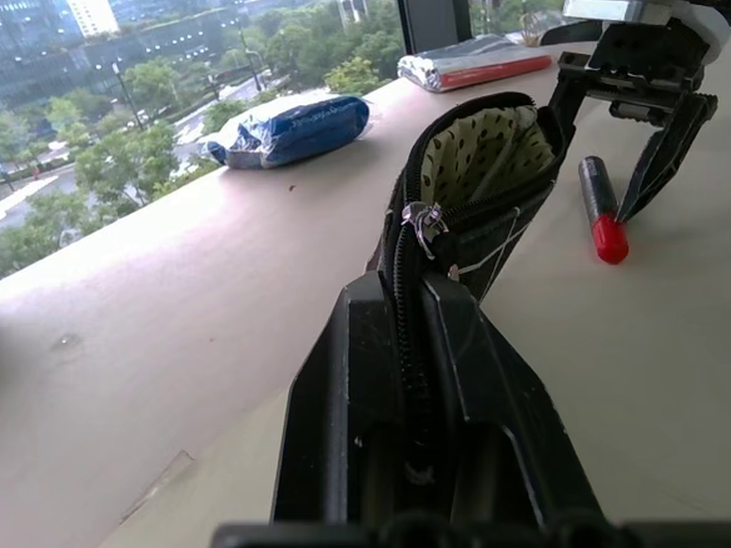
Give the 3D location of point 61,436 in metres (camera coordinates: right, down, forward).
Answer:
(-0.161, 0.086, 0.259)

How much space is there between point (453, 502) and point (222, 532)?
0.03 meters

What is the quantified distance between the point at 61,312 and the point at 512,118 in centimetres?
35.7

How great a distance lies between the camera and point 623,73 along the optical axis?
0.27 m

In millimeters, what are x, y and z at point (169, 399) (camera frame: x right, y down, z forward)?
(-105, 68, 264)

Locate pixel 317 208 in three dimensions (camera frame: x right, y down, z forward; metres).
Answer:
(-0.041, -0.055, 0.418)

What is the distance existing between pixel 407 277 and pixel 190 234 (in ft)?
1.25

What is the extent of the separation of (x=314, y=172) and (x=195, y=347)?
24.5 cm

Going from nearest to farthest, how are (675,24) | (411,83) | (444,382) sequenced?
1. (444,382)
2. (675,24)
3. (411,83)

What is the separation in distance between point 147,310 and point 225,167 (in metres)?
0.27

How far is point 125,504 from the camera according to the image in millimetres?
215

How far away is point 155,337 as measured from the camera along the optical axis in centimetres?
31.4

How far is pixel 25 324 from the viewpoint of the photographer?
364 millimetres

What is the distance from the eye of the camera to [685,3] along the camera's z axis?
25.0 cm

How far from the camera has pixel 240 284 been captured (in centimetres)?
34.4

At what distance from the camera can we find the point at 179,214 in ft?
1.57

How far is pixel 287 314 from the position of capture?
0.992 ft

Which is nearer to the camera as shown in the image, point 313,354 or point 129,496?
point 313,354

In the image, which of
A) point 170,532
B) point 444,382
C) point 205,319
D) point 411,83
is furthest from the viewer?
point 411,83

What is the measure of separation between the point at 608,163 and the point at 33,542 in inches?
15.91

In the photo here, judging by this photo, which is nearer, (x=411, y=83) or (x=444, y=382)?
(x=444, y=382)

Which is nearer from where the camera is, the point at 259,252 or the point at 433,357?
the point at 433,357

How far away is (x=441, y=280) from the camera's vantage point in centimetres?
8.6
